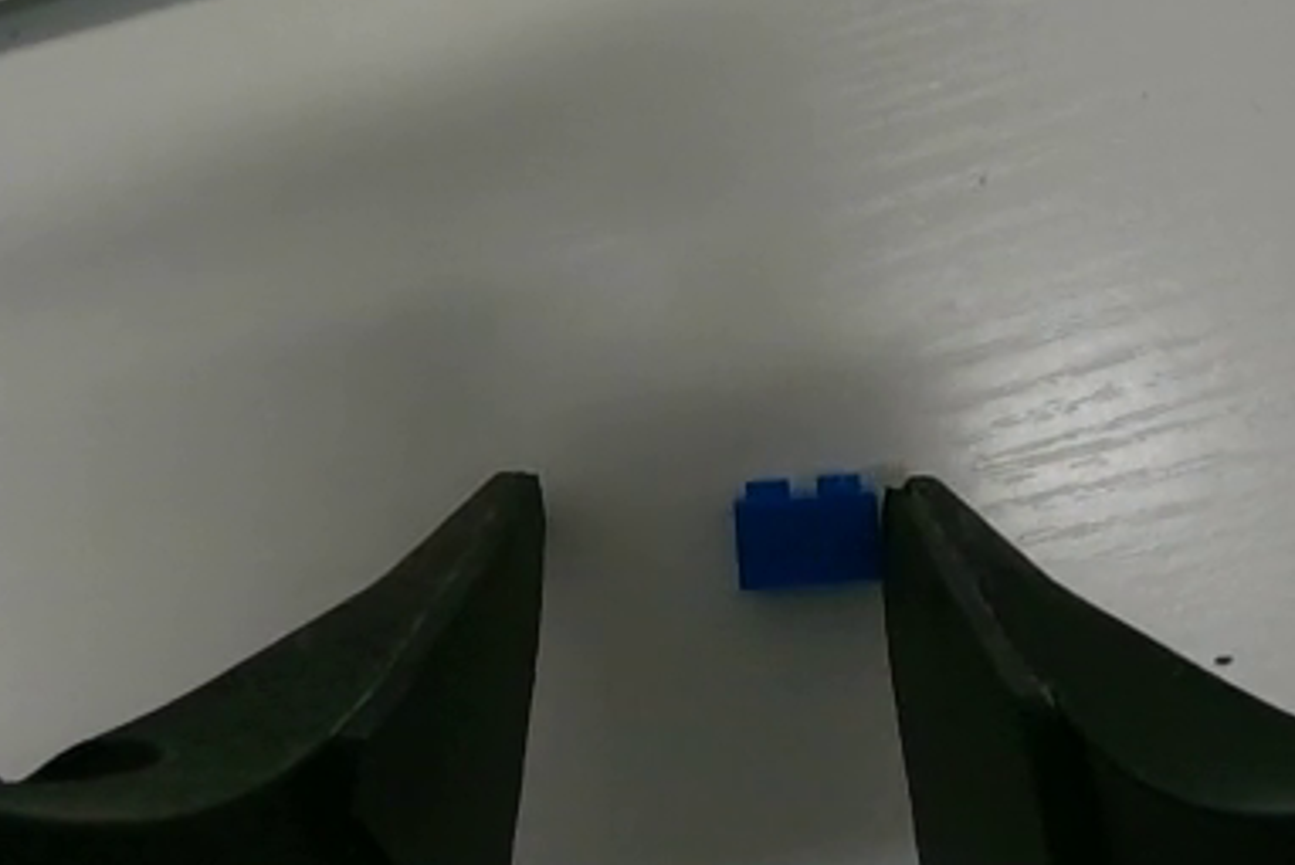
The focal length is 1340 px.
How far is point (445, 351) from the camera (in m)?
0.154
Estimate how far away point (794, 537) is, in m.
0.145
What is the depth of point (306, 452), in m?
0.153
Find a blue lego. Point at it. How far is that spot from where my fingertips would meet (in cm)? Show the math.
Where the fingertips would meet: at (711, 502), depth: about 14.9 cm
Blue lego: at (798, 537), depth: about 14.5 cm
Forward = object depth - fingertip depth = 14.5 - 14.9 = -0.4 cm
Right of the fingertips: about 0.9 cm
Down from the fingertips: about 0.3 cm
Distance = sqrt(forward^2 + right^2 + down^2) = sqrt((-0.4)^2 + 0.9^2 + 0.3^2) = 1.0 cm
